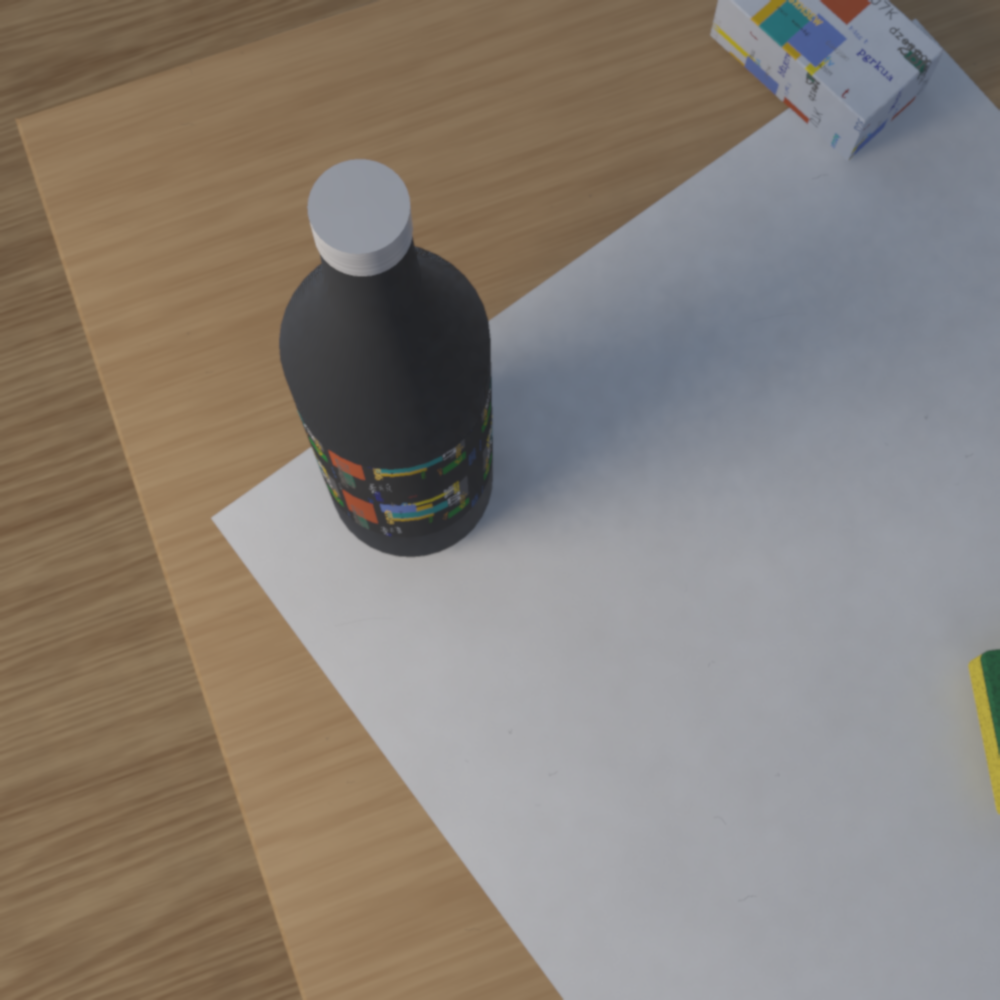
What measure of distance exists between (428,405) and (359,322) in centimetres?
5.3

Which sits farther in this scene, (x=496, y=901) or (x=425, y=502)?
(x=496, y=901)

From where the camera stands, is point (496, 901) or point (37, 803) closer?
point (496, 901)

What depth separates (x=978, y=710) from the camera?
0.76 metres

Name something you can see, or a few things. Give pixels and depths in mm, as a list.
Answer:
- bottle (390,369): 571 mm

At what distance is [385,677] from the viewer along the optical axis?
766mm

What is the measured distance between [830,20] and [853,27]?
0.037 ft

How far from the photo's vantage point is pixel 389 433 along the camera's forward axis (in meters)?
0.60

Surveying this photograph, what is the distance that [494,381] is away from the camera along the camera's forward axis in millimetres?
802

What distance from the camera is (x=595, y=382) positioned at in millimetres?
802

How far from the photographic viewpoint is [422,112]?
0.84m

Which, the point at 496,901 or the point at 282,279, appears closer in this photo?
the point at 496,901

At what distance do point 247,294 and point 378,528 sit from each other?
153 millimetres

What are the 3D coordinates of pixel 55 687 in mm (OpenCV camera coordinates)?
(-370, 156, 1415)

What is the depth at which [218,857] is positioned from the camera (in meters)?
1.38

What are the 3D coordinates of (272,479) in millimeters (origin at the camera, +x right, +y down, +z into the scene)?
(-106, -10, 790)

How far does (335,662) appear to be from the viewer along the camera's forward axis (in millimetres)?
768

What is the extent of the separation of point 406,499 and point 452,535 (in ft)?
0.28
